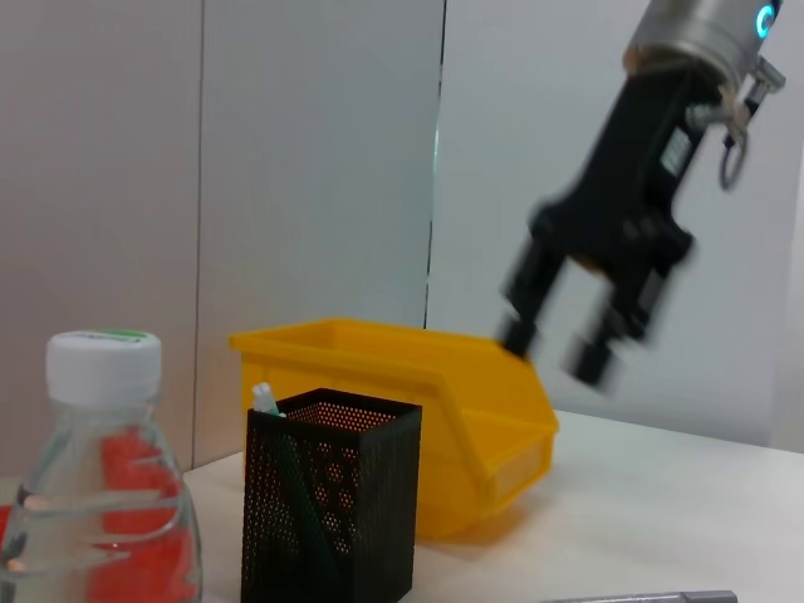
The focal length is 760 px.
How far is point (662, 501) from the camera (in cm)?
61.1
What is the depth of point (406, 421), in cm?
41.8
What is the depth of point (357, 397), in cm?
45.5
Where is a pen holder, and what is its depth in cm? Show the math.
Location: (331, 465)
Opposite edges: (245, 494), (416, 501)
Apparent span = √((416 - 245)² + (501 - 494)²) = 171 px
Actual span ≈ 9.5 cm
Depth = focal length · actual span / apparent span = 760 · 9.5 / 171 = 42.2 cm
